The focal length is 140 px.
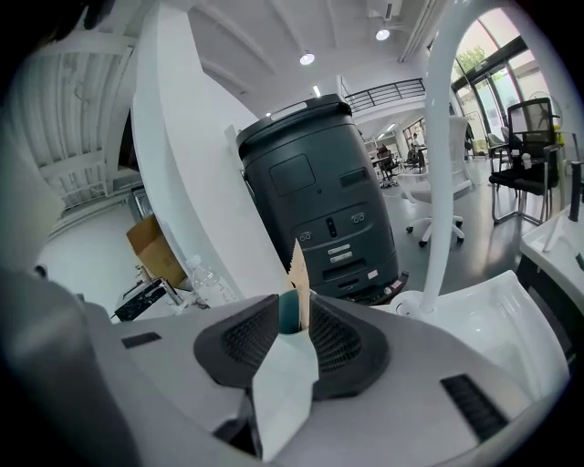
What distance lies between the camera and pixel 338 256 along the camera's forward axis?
56.8cm

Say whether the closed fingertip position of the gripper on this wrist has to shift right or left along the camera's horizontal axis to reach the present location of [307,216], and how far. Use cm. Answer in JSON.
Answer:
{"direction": "right", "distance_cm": 6.5}

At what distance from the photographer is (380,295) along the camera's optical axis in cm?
58.6

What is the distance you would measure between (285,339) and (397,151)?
6.588 m

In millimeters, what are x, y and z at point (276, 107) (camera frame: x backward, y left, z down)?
(-4296, 627, -4738)

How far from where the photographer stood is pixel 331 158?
0.461m

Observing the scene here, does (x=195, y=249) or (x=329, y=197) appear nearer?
(x=195, y=249)

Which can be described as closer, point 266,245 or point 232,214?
point 232,214

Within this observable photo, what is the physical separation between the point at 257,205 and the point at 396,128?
6504 millimetres

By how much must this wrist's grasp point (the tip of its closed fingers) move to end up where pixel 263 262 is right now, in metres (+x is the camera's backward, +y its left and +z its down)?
(-0.368, 0.098, 0.063)

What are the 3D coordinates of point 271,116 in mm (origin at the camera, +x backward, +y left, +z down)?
(-381, 72, -377)

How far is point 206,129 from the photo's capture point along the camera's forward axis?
355 millimetres

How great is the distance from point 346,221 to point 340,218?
2.6cm

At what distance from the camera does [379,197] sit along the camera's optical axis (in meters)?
0.508

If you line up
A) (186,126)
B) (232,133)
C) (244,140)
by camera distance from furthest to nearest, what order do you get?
(232,133) > (244,140) > (186,126)

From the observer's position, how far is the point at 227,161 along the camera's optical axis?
0.424 metres

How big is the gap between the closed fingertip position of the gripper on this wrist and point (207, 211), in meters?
0.325

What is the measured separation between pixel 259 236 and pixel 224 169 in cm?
26.1

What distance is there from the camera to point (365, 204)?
1.648ft

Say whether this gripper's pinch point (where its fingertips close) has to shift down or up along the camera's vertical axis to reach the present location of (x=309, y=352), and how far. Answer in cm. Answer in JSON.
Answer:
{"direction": "down", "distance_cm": 13.0}

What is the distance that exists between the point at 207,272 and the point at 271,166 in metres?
0.419

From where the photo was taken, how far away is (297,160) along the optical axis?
0.473 metres

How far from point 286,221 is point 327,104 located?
458 millimetres

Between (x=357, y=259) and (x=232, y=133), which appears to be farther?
(x=232, y=133)

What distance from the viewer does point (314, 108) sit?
376 mm

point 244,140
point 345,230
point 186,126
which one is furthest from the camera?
point 345,230

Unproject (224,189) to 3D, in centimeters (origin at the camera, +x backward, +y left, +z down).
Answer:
(-39.4, 21.1, -12.5)
